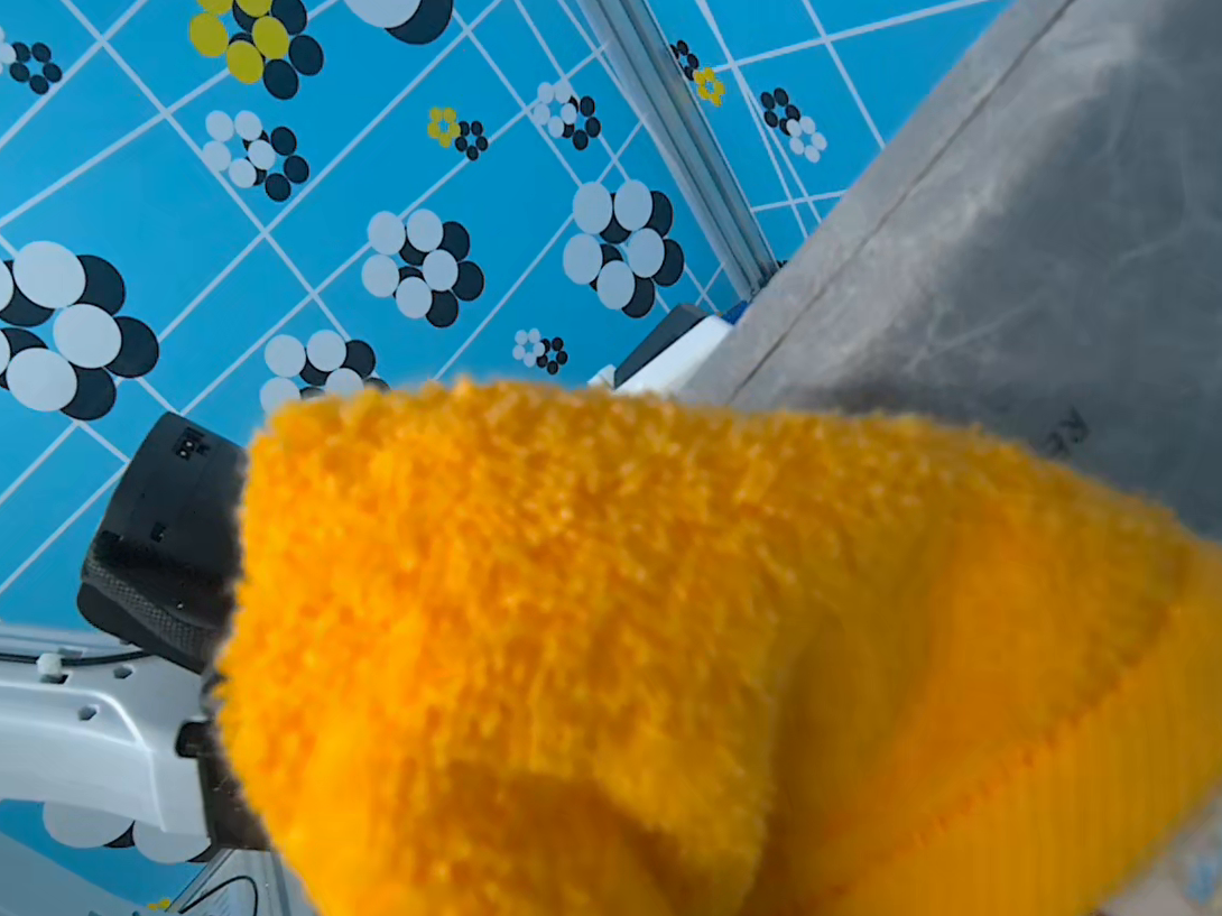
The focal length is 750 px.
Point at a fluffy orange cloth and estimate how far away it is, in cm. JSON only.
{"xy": [786, 699], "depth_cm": 6.0}
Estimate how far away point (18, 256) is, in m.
0.588
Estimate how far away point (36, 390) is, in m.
0.618
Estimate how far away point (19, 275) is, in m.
0.591
